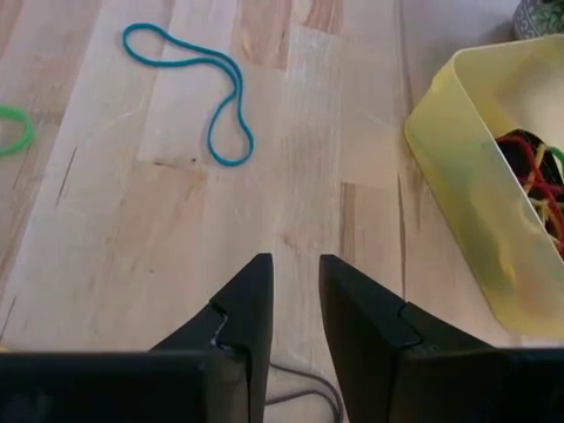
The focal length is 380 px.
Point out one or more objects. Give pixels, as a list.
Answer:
- blue band (236, 84)

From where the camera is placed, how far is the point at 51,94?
223 mm

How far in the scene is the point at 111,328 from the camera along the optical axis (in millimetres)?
191

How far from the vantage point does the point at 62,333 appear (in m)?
0.184

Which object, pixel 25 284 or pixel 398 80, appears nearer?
pixel 25 284

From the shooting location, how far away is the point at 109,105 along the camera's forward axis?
231 mm

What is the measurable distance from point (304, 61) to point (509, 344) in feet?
0.791

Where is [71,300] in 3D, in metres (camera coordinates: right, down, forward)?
(-0.107, 0.045, 0.190)

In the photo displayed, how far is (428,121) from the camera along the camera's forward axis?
259 millimetres

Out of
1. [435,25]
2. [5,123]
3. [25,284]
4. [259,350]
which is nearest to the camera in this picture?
[259,350]

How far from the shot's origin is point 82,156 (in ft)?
0.708

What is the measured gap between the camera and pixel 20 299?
0.603 ft

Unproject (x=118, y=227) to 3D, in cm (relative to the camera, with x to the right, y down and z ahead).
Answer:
(-9.1, 0.9, 20.9)

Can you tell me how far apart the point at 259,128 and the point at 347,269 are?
0.178 metres

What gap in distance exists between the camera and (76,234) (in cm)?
20.1

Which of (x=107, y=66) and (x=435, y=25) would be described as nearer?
(x=107, y=66)

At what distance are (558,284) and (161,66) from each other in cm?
26.8

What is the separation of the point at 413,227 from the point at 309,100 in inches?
4.51
